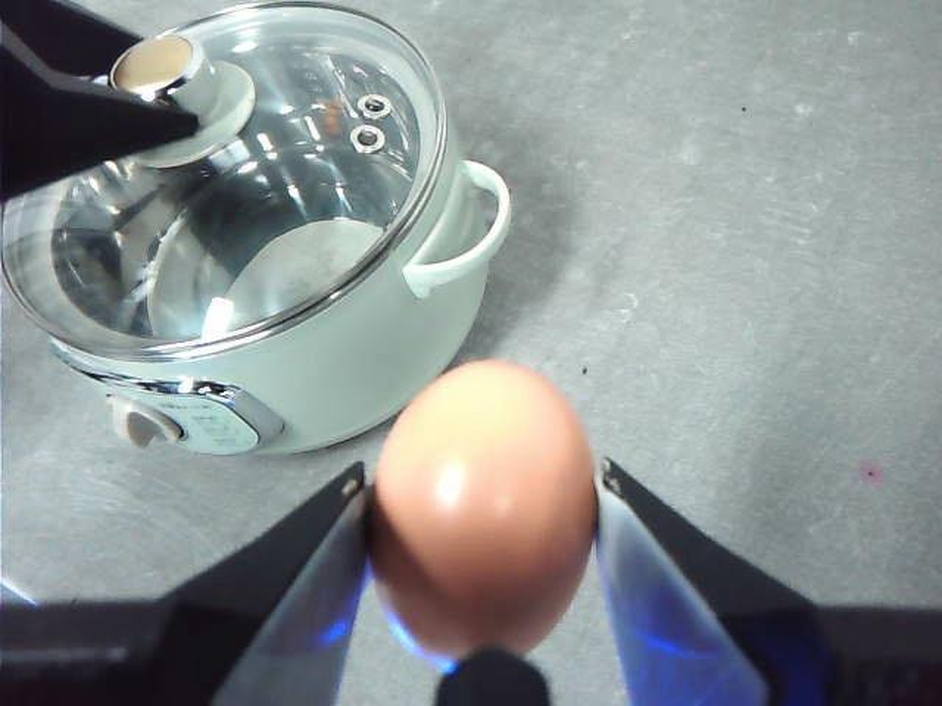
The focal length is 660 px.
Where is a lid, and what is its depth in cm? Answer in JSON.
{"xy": [217, 236], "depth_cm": 45.8}
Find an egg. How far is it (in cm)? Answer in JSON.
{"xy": [482, 518], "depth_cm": 10.6}
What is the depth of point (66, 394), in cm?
45.6
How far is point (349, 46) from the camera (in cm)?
36.5
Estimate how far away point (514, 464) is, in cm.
11.0
